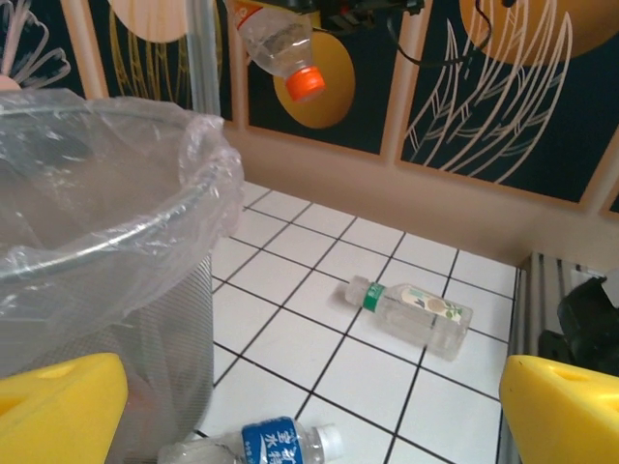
| lens-to-spot at <364, 73> distance | 69.6 centimeters |
| nearest pick (the spot at <24, 187>, the spot at <571, 383>) | the spot at <571, 383> |
| the spot at <502, 66> z distance from camera | 59.2 centimeters |
| viewer distance to the spot at <166, 165> | 36.4 centimeters |
